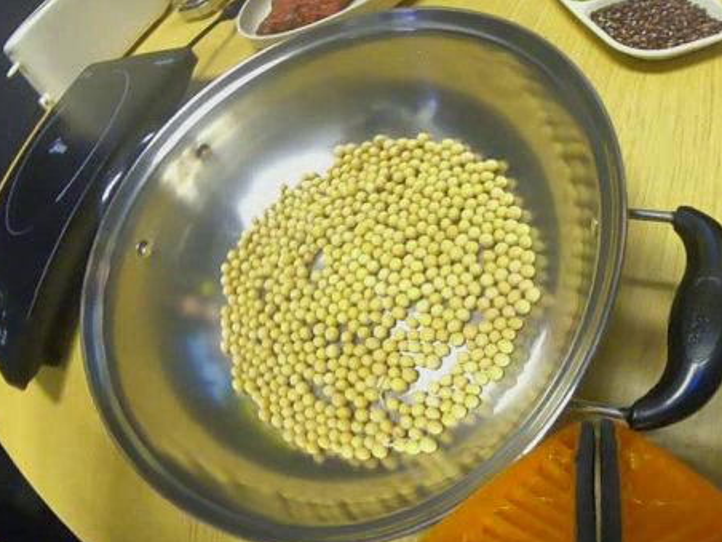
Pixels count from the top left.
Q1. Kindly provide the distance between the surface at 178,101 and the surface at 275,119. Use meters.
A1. The distance is about 0.20 m.

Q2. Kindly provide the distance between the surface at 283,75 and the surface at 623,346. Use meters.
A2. The distance is about 0.24 m.

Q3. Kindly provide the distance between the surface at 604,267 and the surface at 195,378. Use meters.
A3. The distance is about 0.22 m.

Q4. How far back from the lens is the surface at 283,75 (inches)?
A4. Roughly 11 in.

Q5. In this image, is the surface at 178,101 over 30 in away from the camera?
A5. Nope.

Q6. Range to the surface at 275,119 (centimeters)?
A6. Maybe 30 cm.

